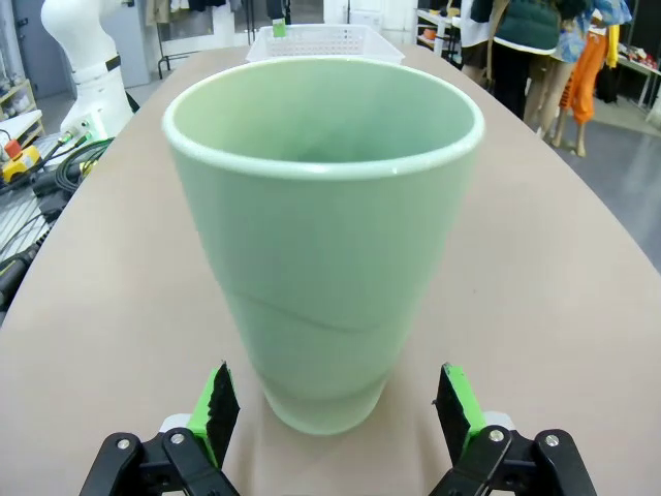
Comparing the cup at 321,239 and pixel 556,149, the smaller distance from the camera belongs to the cup at 321,239.
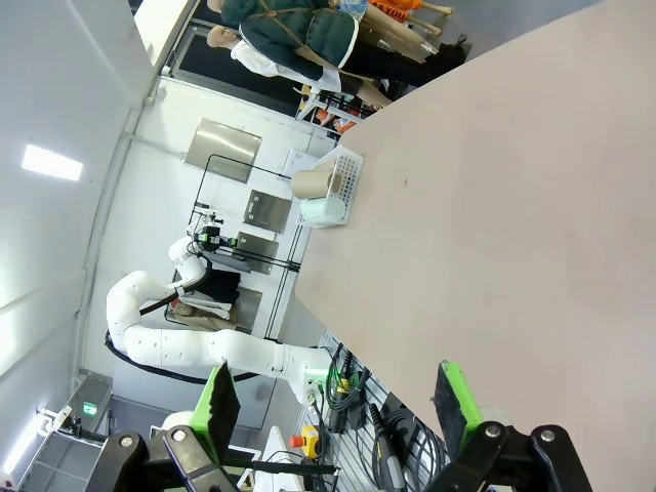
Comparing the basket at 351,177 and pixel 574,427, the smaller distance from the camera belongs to pixel 574,427.
